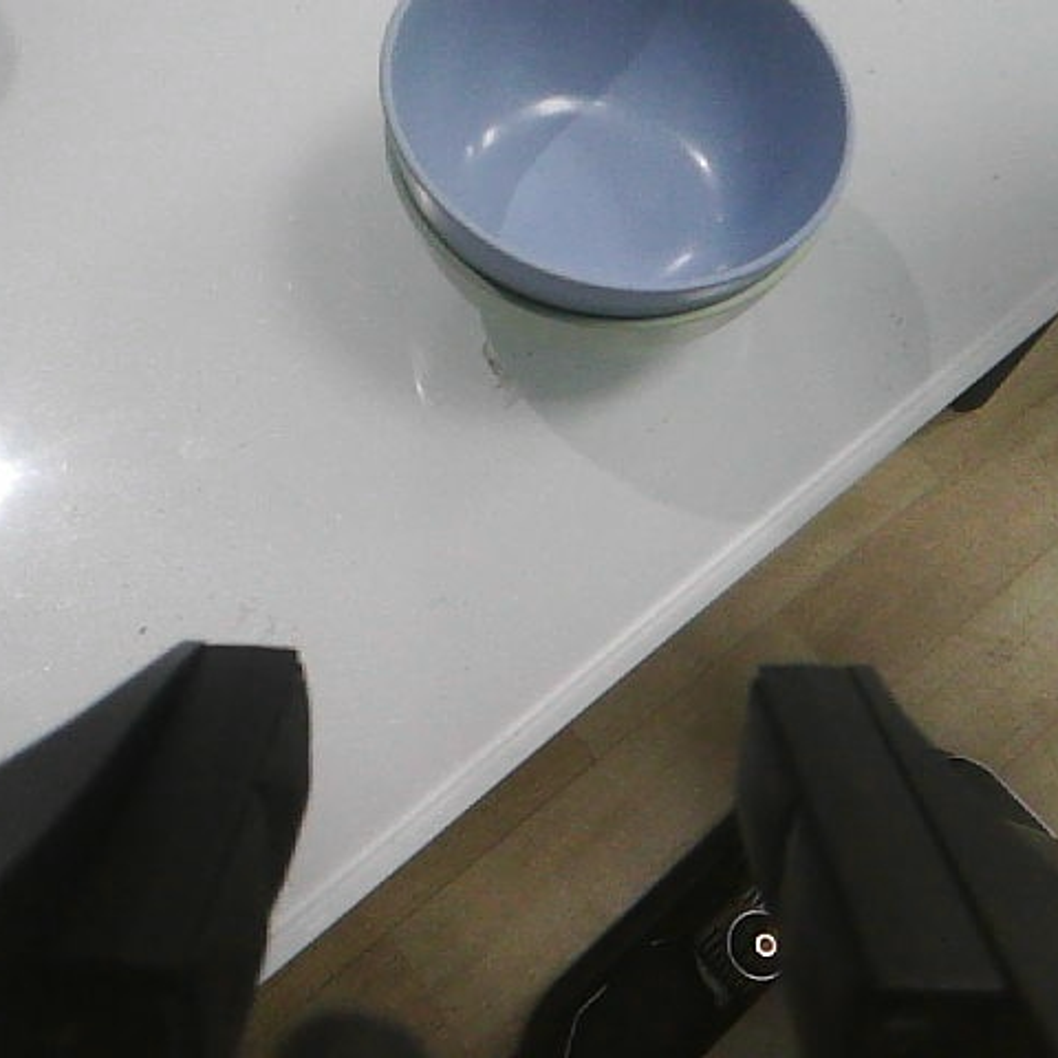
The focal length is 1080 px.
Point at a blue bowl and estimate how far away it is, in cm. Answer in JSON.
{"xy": [616, 155], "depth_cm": 36.3}
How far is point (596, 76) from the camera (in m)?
0.361
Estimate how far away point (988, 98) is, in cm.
40.3
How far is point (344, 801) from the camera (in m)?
0.299
